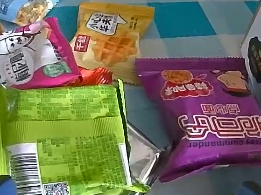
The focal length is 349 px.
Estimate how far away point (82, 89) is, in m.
0.194
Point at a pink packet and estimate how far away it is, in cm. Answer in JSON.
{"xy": [8, 69], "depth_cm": 20.2}
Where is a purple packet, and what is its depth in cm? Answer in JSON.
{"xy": [212, 120], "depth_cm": 21.0}
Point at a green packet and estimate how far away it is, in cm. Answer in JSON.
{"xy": [58, 138], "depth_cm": 17.6}
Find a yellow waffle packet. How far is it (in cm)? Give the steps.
Position in the image: (112, 38)
Endpoints: (76, 29), (139, 44)
Size in the image = √((139 − 76)² + (44 − 29)²) = 65 px
Physical size ≈ 5.2 cm
Depth = focal length × physical size / size in the image = 349 × 5.2 / 65 = 27.9 cm
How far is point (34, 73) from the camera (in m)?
0.196
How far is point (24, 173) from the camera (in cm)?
16.2
